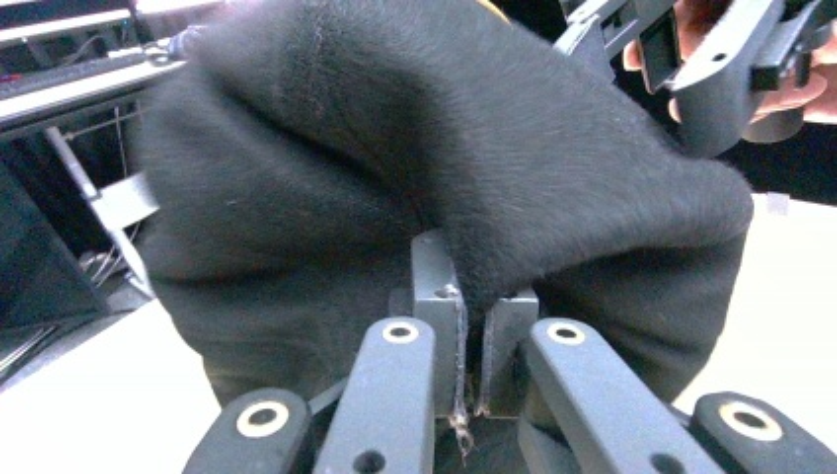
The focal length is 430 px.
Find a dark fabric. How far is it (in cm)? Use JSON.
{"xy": [362, 123], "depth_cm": 9.5}
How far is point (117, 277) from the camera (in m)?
1.698
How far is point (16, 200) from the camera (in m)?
1.170
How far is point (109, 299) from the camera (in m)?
1.584
